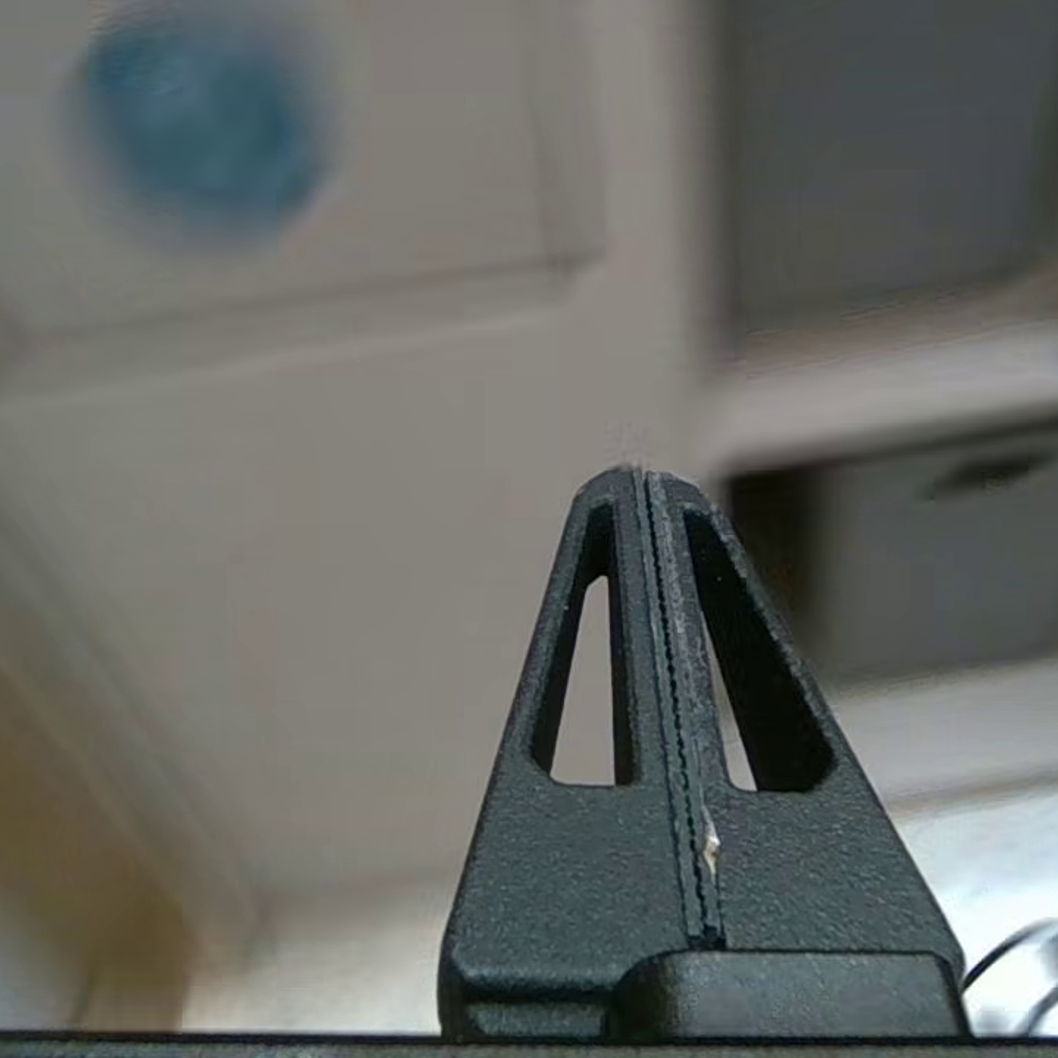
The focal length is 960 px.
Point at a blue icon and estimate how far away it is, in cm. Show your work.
Position in the image: (199, 124)
Opposite edges: (92, 129), (319, 119)
Span in pixels = sqrt((319 - 92)**2 + (129 - 119)**2) = 227 px
True span ~ 9.7 cm
Depth = focal length * true span / span in pixels = 960 * 9.7 / 227 = 41.0 cm
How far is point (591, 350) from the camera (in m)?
0.501
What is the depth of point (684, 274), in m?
0.477
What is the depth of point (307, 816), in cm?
73.4
